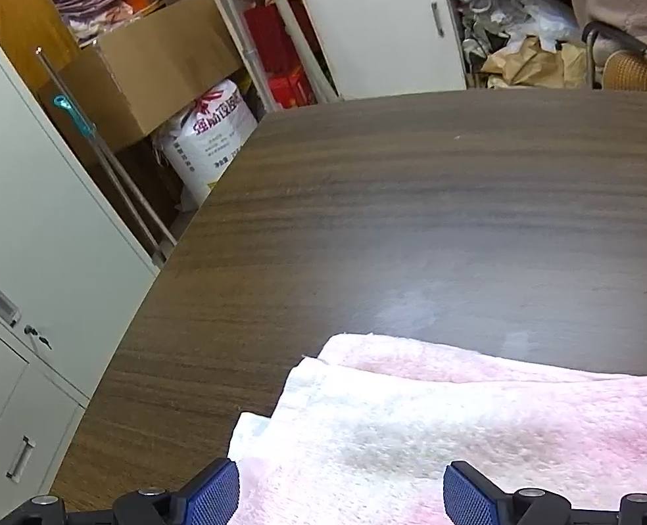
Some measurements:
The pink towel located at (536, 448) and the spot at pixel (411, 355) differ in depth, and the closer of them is the pink towel located at (536, 448).
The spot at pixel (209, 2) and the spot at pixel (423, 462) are 167.2 cm apart.
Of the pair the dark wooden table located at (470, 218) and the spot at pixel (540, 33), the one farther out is the spot at pixel (540, 33).
